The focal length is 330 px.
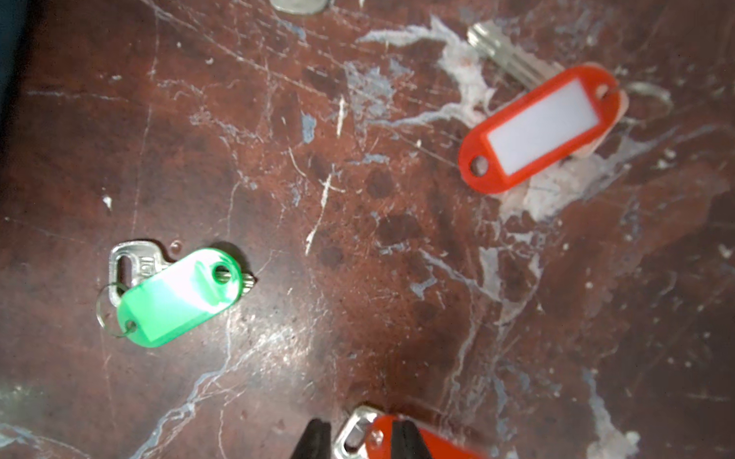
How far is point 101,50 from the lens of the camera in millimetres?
114

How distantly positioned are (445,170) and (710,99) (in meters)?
0.083

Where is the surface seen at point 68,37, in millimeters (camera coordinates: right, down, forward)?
(-104, -62, 115)

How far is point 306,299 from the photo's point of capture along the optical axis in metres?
0.118

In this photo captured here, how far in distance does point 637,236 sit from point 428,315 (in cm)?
7.3

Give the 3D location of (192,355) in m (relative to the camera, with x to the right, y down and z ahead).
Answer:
(-0.066, 0.045, 0.121)

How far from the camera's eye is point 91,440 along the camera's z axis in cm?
12.5

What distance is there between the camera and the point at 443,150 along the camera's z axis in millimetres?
112

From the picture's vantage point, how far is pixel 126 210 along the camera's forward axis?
4.65 inches

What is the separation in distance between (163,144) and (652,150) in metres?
0.163

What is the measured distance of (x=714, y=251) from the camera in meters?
0.111

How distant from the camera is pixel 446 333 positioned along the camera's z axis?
0.116 meters

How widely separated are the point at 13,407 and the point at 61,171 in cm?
9.2

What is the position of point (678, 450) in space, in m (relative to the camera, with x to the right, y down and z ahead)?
(0.109, 0.073, 0.116)

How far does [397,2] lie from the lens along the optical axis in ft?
0.359

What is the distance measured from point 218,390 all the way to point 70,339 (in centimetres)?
6.1

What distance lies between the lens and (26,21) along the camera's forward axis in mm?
115
